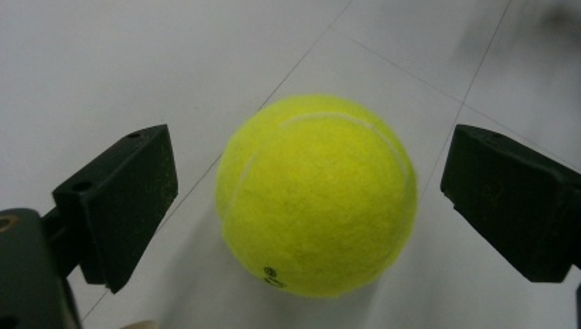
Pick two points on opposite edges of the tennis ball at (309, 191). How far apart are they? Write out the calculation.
Physical span ≈ 5.8 cm
Endpoints: (225, 149), (404, 239)
Apparent span = √((404 - 225)² + (239 - 149)²) = 200 px
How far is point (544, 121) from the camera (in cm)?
17.6
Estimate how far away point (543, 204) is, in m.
0.062
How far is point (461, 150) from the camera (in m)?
0.085
